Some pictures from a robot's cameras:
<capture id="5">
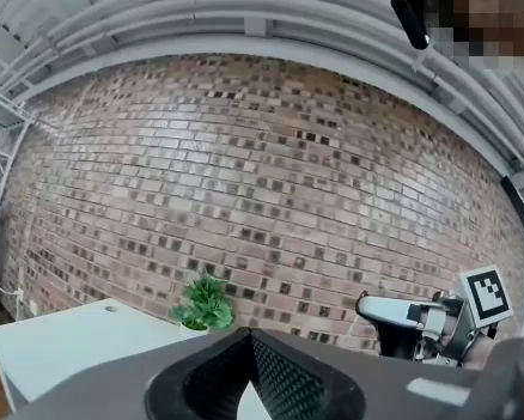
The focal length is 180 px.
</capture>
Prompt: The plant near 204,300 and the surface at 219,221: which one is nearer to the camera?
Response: the plant near 204,300

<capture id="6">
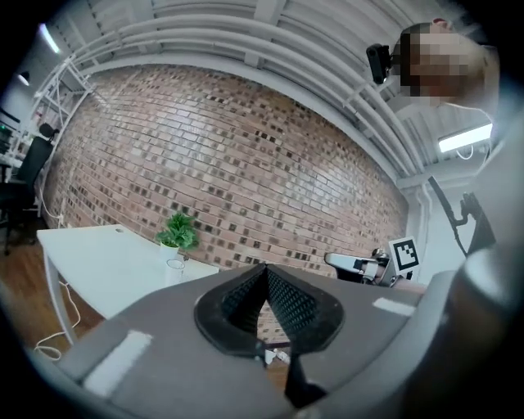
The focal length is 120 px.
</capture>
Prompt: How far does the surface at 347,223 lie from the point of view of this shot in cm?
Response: 106.0 cm

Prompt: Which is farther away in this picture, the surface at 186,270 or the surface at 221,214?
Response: the surface at 221,214

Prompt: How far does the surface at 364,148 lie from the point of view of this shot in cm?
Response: 122.8 cm

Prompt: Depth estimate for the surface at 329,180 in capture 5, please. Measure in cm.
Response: 82.9 cm

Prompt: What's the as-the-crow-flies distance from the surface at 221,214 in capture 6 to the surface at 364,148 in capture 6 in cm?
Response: 179.2 cm

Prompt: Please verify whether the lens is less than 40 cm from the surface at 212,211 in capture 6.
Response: no

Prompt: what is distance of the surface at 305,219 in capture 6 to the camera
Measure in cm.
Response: 93.3 cm

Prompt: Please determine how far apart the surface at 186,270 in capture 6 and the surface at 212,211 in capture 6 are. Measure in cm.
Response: 38.8 cm

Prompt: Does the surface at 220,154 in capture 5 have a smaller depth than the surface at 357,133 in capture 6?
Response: yes

